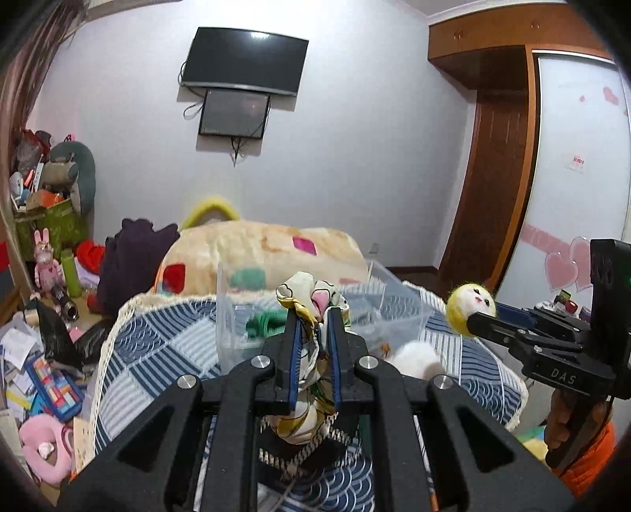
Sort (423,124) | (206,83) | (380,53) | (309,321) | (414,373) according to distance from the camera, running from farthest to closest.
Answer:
(423,124), (380,53), (206,83), (414,373), (309,321)

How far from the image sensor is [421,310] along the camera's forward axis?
0.289 m

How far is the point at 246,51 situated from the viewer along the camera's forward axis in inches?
40.72

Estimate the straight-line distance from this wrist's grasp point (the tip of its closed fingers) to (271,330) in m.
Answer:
0.092

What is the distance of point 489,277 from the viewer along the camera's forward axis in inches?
67.35

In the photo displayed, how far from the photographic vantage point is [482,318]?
15.1 centimetres

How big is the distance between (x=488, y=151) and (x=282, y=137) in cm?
185.5

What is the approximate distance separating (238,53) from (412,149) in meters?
1.512

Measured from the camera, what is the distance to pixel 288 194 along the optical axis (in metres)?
1.605

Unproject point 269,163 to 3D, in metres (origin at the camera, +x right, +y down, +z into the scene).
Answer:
(-0.299, -0.591, 1.471)

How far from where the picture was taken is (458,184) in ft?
6.759

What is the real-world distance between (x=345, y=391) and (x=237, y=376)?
0.118 ft

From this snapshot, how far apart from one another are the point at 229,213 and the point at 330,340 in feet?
5.025

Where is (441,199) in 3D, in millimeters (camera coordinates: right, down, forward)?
(1223, -542, 2096)

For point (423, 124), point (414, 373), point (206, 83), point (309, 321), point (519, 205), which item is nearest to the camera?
point (309, 321)

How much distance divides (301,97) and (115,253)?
1.390m

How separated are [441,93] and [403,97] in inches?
19.51

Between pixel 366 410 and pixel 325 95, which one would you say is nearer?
pixel 366 410

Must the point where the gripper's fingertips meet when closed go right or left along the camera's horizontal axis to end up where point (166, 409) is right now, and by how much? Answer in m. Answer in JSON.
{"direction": "left", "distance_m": 0.046}

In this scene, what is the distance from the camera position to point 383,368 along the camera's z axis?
0.075 m

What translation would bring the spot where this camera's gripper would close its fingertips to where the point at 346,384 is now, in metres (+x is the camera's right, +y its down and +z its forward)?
(0.010, 0.009, -0.058)

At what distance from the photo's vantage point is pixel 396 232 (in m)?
2.058

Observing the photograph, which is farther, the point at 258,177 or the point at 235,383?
the point at 258,177

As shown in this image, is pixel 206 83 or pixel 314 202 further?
pixel 314 202

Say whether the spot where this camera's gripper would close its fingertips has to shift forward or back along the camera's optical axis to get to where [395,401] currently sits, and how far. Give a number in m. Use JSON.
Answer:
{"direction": "back", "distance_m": 0.072}

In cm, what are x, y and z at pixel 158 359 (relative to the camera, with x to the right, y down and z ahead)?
(-19.3, 12.9, 23.1)

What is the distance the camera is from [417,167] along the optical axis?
73.00 inches
